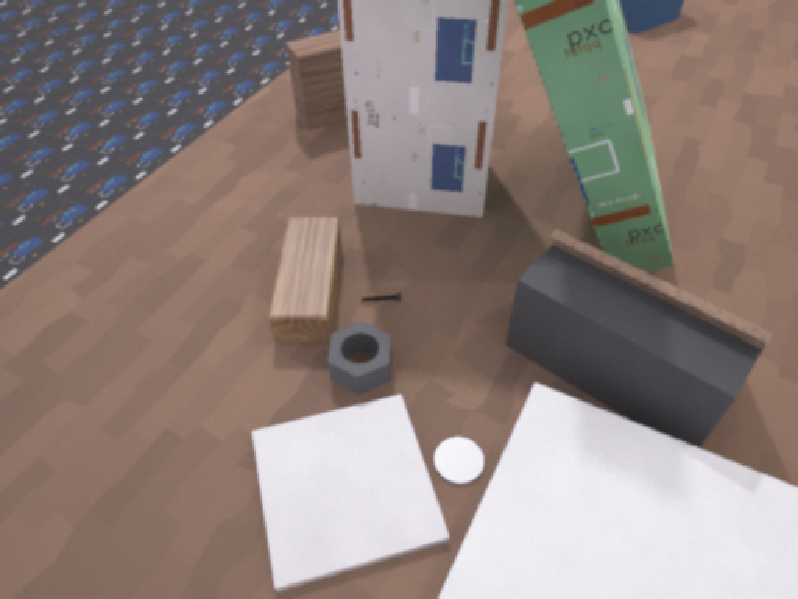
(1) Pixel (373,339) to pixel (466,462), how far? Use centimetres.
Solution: 8.2
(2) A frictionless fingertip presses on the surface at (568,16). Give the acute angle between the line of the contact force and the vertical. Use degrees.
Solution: 90
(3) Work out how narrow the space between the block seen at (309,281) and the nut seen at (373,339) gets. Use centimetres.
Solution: 0.7
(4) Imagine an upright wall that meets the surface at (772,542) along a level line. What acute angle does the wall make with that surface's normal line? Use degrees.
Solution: 0
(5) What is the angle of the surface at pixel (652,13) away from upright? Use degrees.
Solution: 0
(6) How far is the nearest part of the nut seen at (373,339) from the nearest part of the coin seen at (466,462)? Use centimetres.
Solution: 4.6
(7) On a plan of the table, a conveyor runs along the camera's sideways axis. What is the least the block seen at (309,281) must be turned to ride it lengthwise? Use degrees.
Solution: 89
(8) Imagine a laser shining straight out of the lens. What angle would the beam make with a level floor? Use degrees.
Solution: 48
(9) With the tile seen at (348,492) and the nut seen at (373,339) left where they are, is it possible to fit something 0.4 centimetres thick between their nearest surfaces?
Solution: Yes.
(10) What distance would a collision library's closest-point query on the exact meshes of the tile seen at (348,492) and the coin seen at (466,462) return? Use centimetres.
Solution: 0.6
